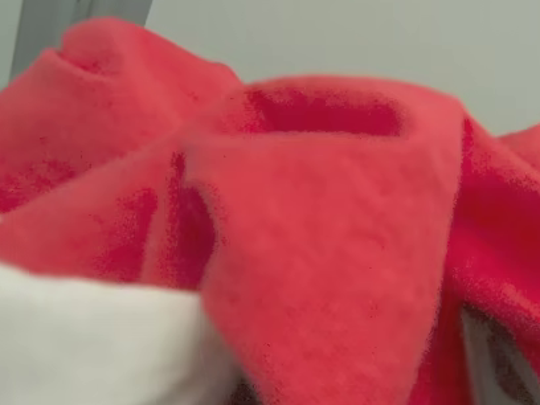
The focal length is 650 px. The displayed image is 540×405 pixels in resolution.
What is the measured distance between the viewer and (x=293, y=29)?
1.764ft

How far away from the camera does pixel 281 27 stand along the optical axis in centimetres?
53.2

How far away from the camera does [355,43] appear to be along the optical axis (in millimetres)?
561

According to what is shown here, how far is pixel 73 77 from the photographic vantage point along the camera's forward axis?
0.482 ft

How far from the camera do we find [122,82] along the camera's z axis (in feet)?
0.474

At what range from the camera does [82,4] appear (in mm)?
480

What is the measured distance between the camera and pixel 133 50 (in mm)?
155

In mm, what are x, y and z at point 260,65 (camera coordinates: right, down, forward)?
(-6, -111, 549)

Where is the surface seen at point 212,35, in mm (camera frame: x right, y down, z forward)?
(-42, -127, 520)

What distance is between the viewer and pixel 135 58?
6.01 inches

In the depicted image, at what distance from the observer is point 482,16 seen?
1.902 ft
